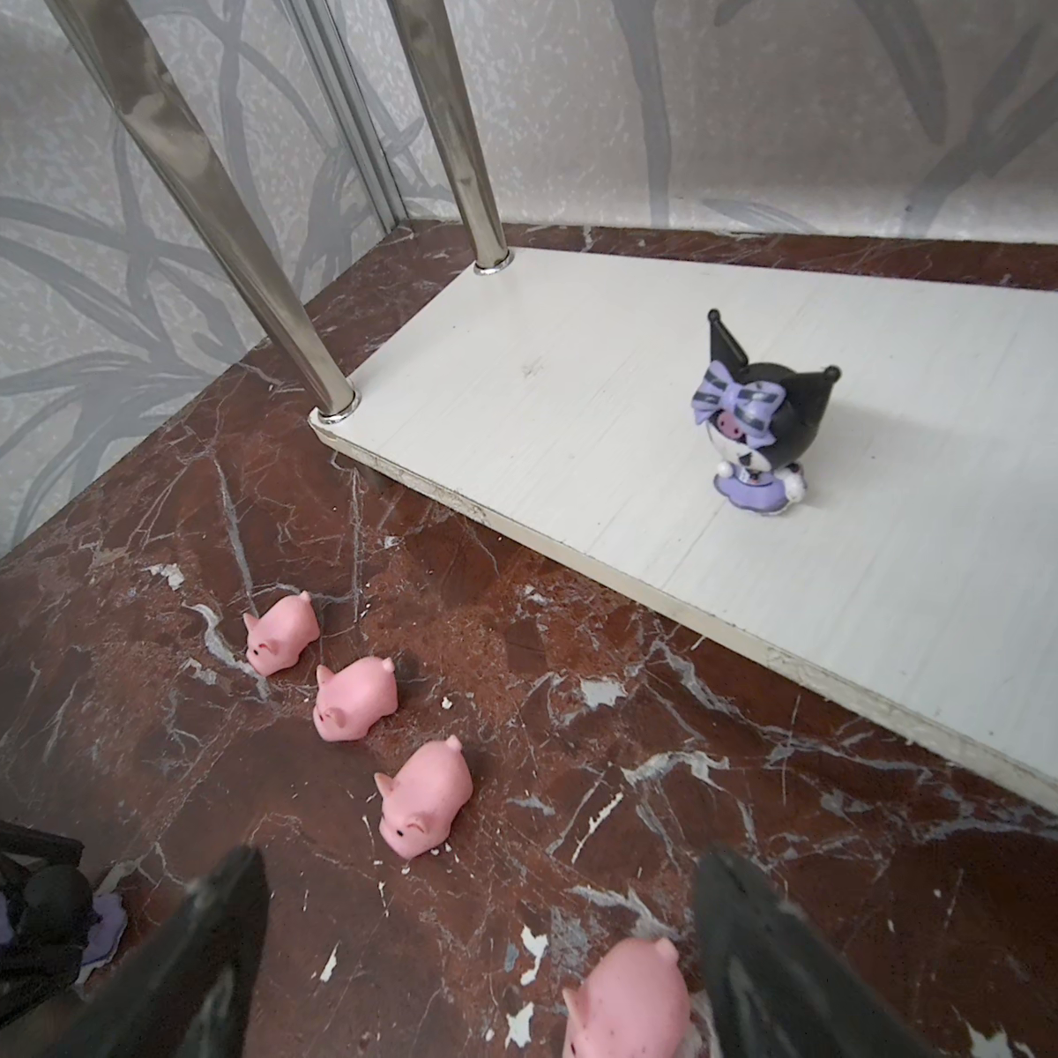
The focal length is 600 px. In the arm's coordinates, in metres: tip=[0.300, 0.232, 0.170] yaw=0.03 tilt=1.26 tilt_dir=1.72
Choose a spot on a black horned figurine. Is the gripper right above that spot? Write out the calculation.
Black horned figurine: pixel (762, 421)
Spot straight below the gripper: (611, 1012)
Gap right in the image ~ 0.087 m
Gap up in the image ~ 0.129 m
Image right, in the arm's axes = (cos(yaw), sin(yaw)) = (cos(0.03), sin(0.03)) = (1.000, 0.030)
Image up, in the arm's axes = (-sin(yaw), cos(yaw)) = (-0.030, 1.000)
Move = gap right * image right + gap up * image up = 0.087 * (1.000, 0.030) + 0.129 * (-0.030, 1.000) = (0.083, 0.132) m
Goal = tip + move = (0.300, 0.232) + (0.083, 0.132) = (0.383, 0.364) m
Length of the move = sqrt(0.083**2 + 0.132**2) = 0.156 m
Lined up (within 0.02 m)? 0.156 >= 0.02, so no
